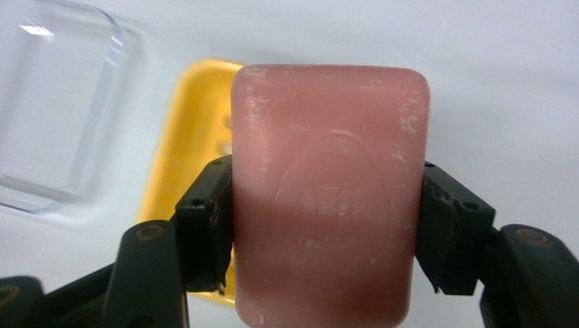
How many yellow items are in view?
Just one.
Estimate how far from the lens the spot at x=316, y=261 is. I need it in cm. Round it.
7
Which one is deeper in the image, the spot at x=77, y=131 or the pink soap bar at x=331, y=198?
spot at x=77, y=131
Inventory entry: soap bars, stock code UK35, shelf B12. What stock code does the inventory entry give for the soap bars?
The stock code is UK35.
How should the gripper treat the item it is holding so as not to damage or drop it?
Keep a firm but gentle grip on both sides, since it looks smooth and could slip or get dented.
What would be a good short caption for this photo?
A robot gripper holds a bar above a pale surface with two containers on it.
